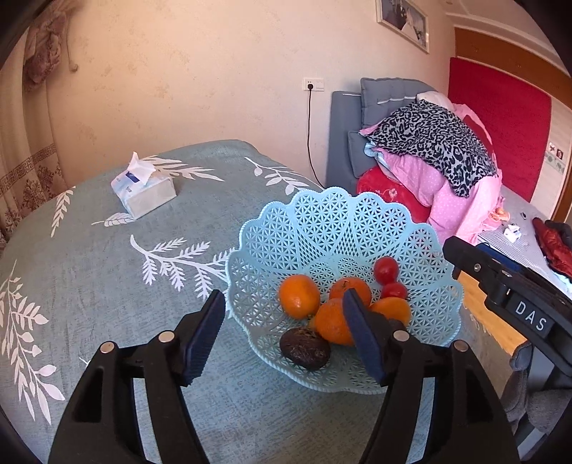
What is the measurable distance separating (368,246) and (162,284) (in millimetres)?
241

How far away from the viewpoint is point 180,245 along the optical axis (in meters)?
0.264

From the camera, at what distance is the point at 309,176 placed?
5.212ft

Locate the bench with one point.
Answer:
(89,268)

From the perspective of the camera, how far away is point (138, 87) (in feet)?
2.258

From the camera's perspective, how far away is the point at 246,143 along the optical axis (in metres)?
0.531

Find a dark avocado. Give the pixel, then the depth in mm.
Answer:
(304, 348), 131 mm

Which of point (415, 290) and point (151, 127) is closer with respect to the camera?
point (415, 290)

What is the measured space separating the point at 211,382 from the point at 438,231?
1212 mm

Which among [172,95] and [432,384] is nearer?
[432,384]

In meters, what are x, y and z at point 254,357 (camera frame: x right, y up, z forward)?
(-0.024, -0.102, 0.164)

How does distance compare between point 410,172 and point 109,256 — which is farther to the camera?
point 410,172

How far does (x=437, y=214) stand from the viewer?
934 mm

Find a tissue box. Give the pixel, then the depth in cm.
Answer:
(143, 189), 29.4 cm

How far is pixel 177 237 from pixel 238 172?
0.204m

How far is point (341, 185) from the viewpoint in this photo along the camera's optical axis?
1.568 m

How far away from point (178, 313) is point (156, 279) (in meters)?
0.058

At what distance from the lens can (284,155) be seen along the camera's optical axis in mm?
1383

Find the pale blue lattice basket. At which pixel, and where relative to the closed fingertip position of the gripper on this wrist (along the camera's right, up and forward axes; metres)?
[343,228], offset (0.071, 0.043, 0.125)

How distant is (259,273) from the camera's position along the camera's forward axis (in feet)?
0.673

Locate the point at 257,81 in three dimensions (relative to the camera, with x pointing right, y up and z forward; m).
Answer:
(-0.145, 0.857, 0.998)
